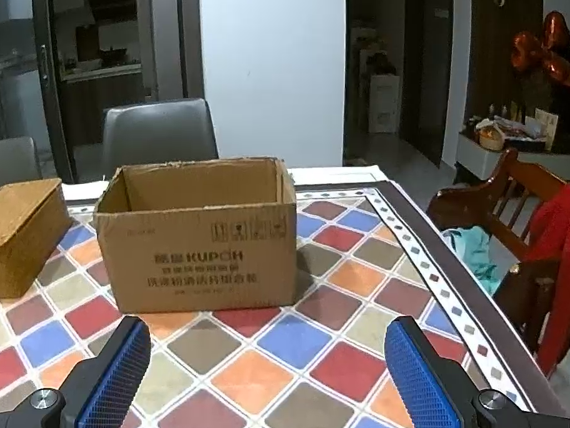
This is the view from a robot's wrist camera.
The cardboard box at pixel (190, 236) is approximately 227 millimetres in width.
When the cardboard box at pixel (190, 236) and the red garment are compared by distance to the camera, the closer is the cardboard box.
Measured point to point, the cardboard box at pixel (190, 236) and the red garment at pixel (565, 225) are 708 millimetres apart.
